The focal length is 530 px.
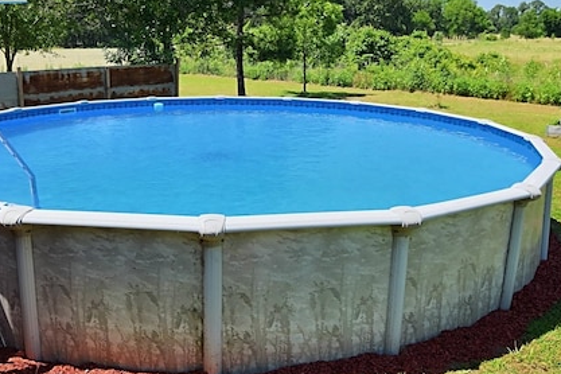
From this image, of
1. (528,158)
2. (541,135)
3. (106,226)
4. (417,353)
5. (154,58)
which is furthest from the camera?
(154,58)

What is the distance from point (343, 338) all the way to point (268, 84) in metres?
23.9

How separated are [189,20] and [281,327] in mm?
16508

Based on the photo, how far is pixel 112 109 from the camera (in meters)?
13.8

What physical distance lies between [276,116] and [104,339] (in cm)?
1021

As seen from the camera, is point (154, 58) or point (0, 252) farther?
point (154, 58)

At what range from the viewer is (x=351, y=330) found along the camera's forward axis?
4.41m

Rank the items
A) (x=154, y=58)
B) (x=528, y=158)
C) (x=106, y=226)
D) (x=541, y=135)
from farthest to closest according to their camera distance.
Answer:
1. (x=154, y=58)
2. (x=541, y=135)
3. (x=528, y=158)
4. (x=106, y=226)

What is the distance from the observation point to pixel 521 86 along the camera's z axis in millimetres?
21612

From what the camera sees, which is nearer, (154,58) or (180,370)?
(180,370)

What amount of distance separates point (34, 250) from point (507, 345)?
13.1 feet

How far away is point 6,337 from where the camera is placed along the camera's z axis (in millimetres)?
4361

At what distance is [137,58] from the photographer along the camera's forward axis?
19.0 m

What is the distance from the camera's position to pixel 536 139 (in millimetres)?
8160

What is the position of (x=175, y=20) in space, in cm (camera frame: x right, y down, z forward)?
(-364, -576, 1787)

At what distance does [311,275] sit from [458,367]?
144cm

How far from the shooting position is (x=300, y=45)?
21840 mm

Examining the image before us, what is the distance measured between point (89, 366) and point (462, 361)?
3017 millimetres

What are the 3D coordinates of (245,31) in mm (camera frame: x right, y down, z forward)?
(-1418, -6251, 20999)

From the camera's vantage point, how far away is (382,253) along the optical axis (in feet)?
14.0

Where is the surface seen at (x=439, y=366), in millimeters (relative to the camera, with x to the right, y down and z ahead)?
(1252, 1425, 4480)

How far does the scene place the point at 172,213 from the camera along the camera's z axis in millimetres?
6629

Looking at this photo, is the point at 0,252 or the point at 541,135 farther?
the point at 541,135
